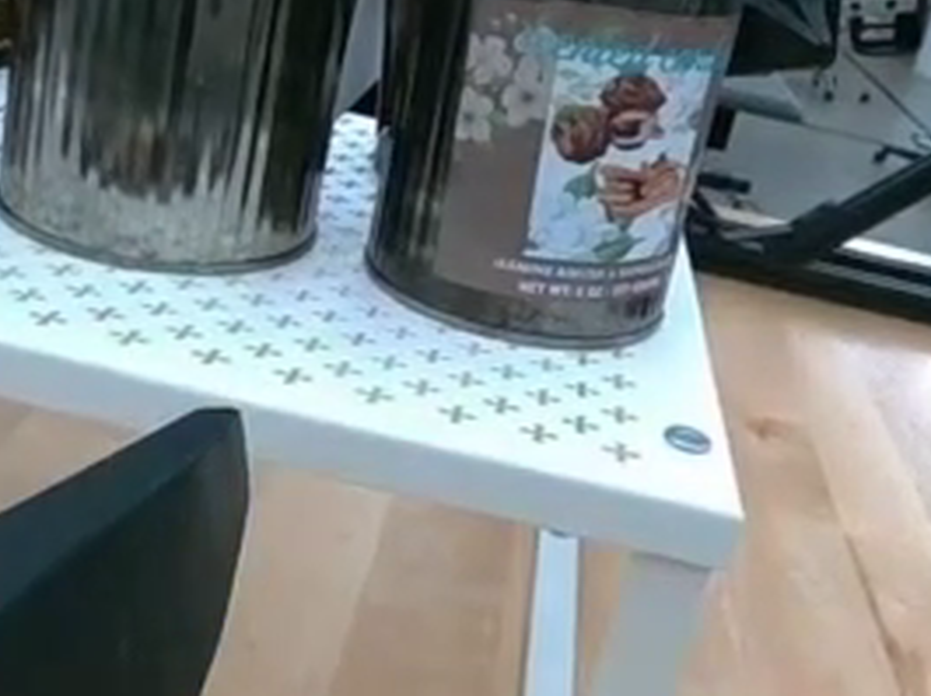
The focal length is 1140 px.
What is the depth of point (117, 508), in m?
0.082
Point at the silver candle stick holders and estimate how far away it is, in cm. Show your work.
Location: (190, 19)
Endpoints: (19, 17), (336, 78)
Size in the image = √((336 − 19)² + (78 − 17)²) = 323 px
Real size ≈ 6.7 cm
Depth = focal length × real size / size in the image = 1140 × 6.7 / 323 = 23.6 cm
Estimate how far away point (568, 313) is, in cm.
24.8
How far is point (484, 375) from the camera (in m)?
0.231
